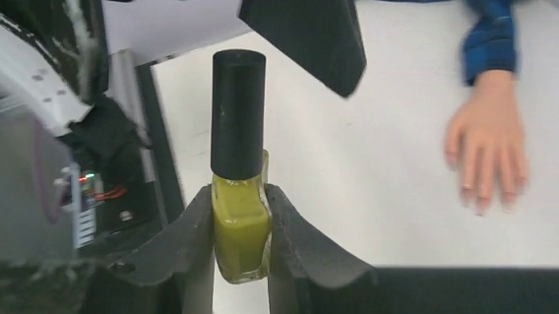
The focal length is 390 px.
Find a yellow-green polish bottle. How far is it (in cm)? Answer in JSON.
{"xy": [242, 219], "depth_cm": 11.1}
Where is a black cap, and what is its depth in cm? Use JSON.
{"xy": [238, 69], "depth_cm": 10.2}
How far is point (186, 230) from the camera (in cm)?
9.8
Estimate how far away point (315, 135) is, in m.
0.586
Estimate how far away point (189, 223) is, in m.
0.103
